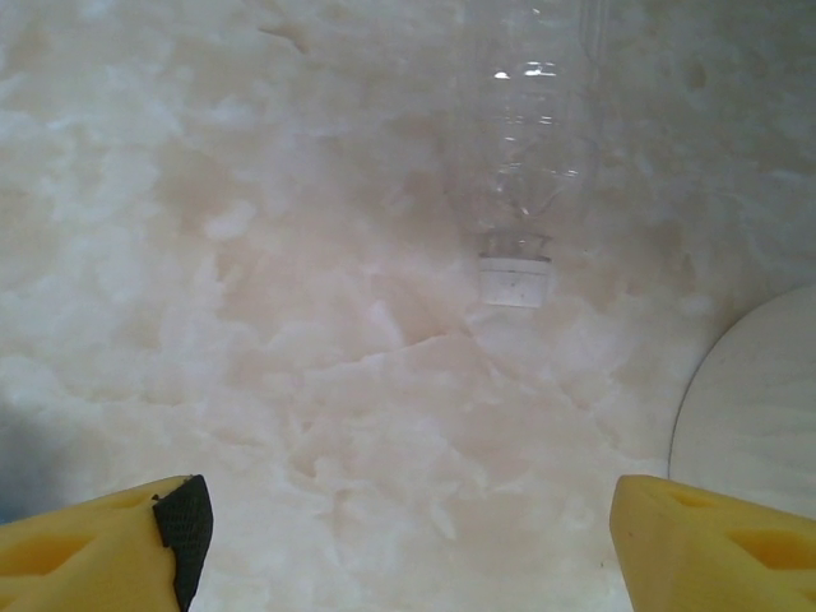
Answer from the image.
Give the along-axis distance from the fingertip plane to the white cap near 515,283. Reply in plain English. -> In the pointing direction, the distance still to close between the jaws and the white cap near 515,283 is 5.2 inches.
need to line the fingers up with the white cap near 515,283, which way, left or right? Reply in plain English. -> The lateral correction needed for the white cap near 515,283 is to the right.
